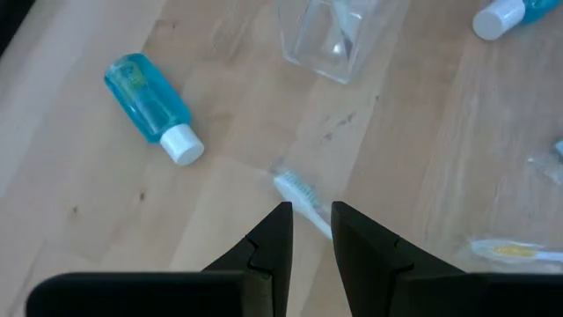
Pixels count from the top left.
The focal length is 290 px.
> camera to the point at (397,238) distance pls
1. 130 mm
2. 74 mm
2. 74 mm
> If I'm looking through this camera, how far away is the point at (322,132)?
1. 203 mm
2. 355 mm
1. 203 mm
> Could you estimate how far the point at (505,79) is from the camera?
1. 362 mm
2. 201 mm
2. 201 mm
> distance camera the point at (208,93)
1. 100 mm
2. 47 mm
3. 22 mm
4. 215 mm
4. 215 mm
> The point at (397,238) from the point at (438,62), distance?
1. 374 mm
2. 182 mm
2. 182 mm
